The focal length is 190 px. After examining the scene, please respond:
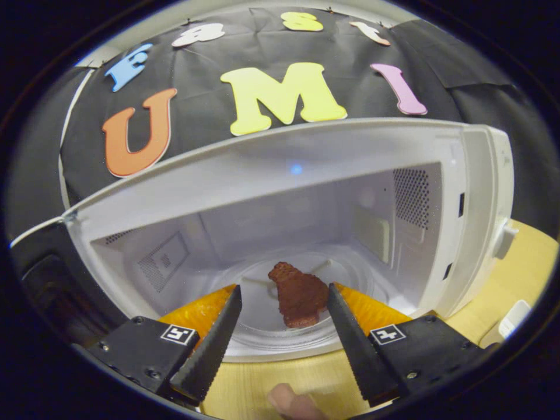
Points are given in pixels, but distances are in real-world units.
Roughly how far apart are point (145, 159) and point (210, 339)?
54.6 centimetres

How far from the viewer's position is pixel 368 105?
48.2 cm

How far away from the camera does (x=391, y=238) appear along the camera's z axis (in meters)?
0.186

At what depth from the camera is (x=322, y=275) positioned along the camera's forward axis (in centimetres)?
25.7

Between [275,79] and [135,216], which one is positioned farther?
[275,79]

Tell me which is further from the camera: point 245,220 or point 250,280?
point 245,220

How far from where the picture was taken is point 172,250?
0.814 ft

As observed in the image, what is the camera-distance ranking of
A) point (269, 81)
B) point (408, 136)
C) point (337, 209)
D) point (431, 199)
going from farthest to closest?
point (269, 81) → point (337, 209) → point (431, 199) → point (408, 136)

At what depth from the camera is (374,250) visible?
22.9 cm

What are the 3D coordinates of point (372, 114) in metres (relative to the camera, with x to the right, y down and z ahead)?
(0.306, -0.363, 0.488)

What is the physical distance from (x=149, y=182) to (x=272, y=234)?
28.2 cm

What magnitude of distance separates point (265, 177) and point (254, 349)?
0.204 m

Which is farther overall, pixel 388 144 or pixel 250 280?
pixel 250 280

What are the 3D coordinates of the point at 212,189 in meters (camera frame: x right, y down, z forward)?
(-0.034, -0.012, 0.091)

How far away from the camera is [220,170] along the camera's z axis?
0.088 metres

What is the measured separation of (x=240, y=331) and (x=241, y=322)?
0.054 ft

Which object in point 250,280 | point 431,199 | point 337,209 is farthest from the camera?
point 337,209

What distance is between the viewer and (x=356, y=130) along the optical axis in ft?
0.283

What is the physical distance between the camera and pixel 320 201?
1.106 feet

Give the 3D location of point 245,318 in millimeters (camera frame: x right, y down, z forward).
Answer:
(-44, 160, 203)

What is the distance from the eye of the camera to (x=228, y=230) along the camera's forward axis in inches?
13.36

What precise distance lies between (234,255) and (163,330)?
30.0cm

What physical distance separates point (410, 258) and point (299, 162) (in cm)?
16.2
